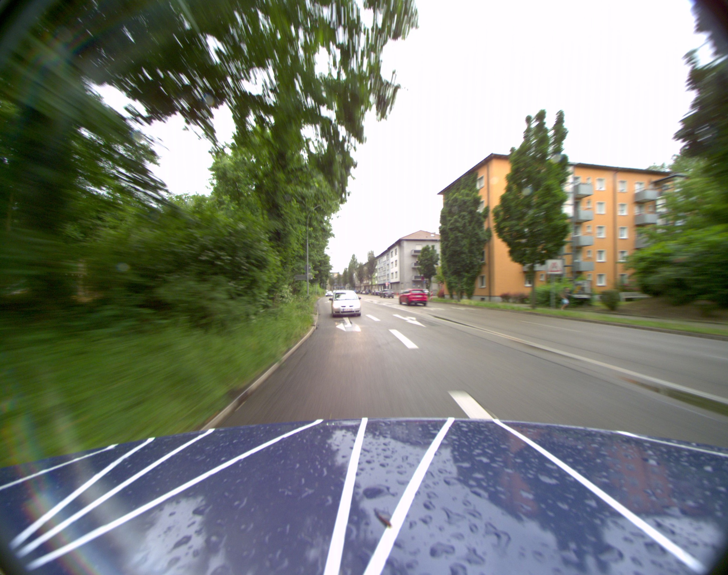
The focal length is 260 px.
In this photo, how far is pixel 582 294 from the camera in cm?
1536

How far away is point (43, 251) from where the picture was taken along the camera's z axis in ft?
13.6

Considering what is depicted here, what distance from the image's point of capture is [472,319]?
13117 mm

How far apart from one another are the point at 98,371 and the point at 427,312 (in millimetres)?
15470

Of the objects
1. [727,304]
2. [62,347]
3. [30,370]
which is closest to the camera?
[30,370]

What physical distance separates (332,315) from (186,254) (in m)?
10.2

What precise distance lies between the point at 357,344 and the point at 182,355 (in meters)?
4.50

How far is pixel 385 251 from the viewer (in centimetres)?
7658

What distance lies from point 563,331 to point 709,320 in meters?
6.44

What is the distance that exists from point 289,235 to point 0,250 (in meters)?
7.92

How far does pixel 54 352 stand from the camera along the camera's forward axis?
3.79 metres

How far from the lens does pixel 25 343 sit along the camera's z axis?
3651mm

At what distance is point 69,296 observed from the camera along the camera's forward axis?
484cm

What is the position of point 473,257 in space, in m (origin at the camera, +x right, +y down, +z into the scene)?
(10.48, -3.16, 24.84)

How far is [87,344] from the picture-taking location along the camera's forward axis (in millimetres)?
4017

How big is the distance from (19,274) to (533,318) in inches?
663

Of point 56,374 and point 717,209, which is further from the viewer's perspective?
point 717,209

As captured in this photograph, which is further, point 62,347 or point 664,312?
point 664,312

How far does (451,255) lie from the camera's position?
24.9 metres

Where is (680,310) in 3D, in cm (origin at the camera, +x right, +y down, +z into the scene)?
(1447, 92, 1174)

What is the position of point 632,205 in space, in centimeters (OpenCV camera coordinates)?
(3179, -1009, 3047)

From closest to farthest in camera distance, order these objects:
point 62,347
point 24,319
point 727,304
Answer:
point 62,347 < point 24,319 < point 727,304

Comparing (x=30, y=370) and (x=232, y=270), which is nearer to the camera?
(x=30, y=370)
